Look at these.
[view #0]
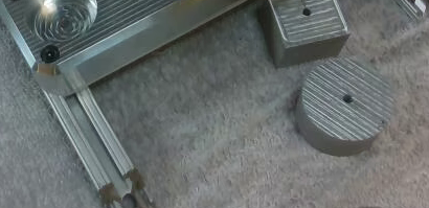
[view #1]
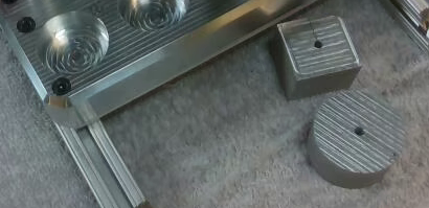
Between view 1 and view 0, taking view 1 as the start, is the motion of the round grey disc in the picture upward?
yes
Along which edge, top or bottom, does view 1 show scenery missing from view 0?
top
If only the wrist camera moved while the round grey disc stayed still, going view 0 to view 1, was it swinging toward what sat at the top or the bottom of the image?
the top
